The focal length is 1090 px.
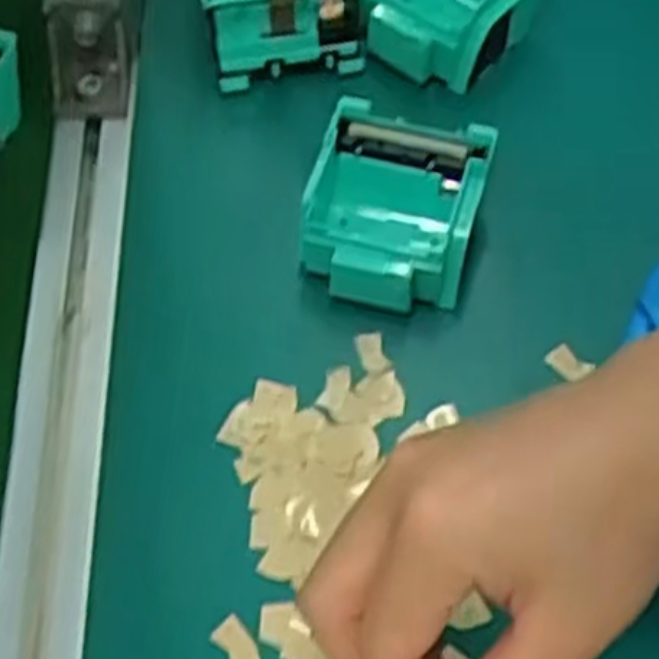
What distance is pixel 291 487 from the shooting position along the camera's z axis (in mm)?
430

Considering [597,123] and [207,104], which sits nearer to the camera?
[207,104]

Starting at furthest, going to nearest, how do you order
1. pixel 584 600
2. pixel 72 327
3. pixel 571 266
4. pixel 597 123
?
pixel 571 266, pixel 597 123, pixel 72 327, pixel 584 600

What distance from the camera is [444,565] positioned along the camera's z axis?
0.285 m

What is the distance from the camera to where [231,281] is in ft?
1.591

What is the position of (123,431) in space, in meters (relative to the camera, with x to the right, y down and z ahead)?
(-0.084, 0.042, 0.447)

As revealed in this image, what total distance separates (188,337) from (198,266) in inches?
1.39

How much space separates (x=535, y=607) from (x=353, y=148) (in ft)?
0.816

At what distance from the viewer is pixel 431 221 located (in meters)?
0.477

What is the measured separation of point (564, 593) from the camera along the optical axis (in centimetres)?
28.6

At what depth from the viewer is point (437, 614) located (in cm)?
29.1

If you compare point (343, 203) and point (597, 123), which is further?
point (597, 123)

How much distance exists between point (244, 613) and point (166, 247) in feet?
0.554

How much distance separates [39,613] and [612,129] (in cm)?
37.7

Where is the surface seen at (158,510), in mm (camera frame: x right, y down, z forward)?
(-68, 72, 430)

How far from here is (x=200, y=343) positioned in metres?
0.470

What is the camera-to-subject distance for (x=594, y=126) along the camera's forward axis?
58.0 centimetres

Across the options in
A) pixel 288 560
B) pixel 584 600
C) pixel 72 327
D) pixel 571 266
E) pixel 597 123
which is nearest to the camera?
pixel 584 600

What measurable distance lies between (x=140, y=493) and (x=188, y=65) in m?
0.204

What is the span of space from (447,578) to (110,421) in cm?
20.5

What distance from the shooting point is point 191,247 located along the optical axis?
49.0 cm

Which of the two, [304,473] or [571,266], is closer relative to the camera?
[304,473]

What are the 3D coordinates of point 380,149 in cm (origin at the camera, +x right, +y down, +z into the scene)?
(2.2, -7.8, 47.6)
